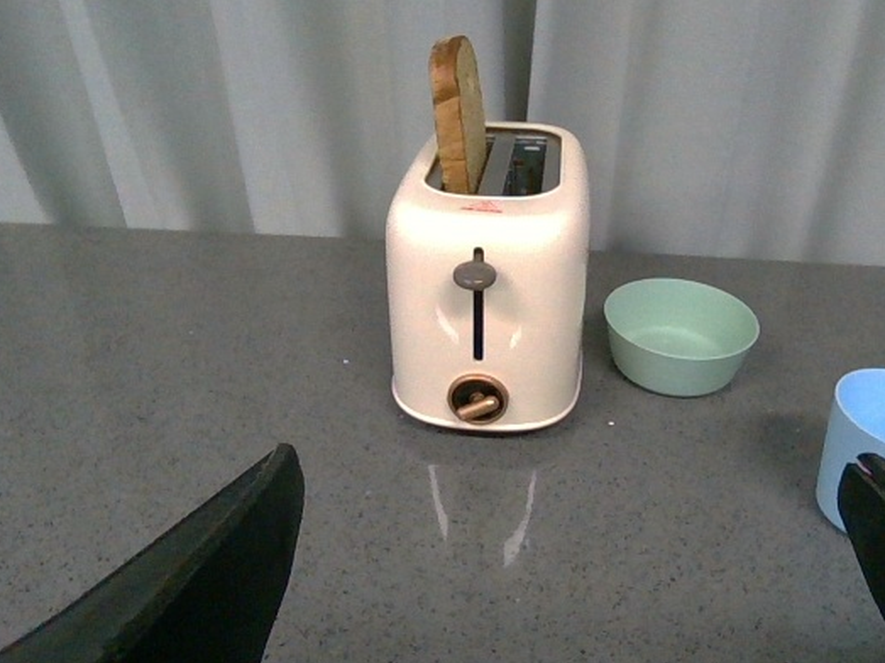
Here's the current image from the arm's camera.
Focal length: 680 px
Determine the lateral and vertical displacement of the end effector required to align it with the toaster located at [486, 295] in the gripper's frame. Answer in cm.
1.9 left and 11.0 down
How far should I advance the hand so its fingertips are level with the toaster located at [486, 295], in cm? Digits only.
27.4
